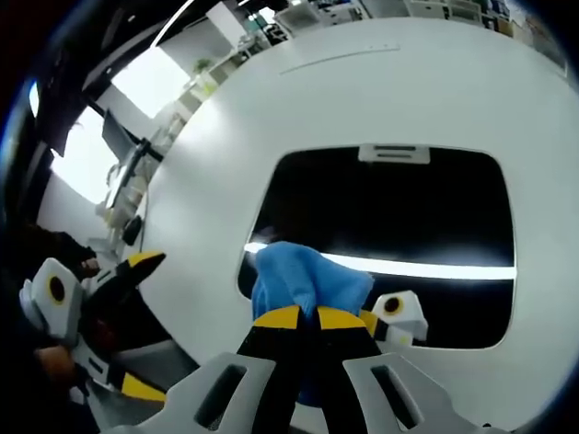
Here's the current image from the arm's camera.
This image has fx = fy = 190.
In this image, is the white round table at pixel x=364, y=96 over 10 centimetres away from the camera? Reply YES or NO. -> YES
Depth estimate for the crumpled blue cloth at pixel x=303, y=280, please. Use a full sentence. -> The depth at the crumpled blue cloth at pixel x=303, y=280 is 11.7 centimetres.
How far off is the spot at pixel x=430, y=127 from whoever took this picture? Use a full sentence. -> The distance from the camera to the spot at pixel x=430, y=127 is 14.4 centimetres.
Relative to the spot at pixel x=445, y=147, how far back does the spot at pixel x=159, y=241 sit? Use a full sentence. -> The spot at pixel x=159, y=241 is farther from the camera than the spot at pixel x=445, y=147 by 18.7 centimetres.
